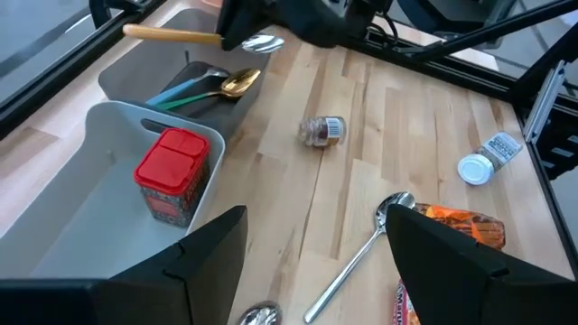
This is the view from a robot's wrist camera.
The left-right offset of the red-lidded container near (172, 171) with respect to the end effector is eleven centimetres to the left.
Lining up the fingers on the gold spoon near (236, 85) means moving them nine centimetres to the left and two centimetres up.
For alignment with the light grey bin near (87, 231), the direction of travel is left.
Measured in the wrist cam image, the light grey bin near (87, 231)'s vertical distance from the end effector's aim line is eleven centimetres down.
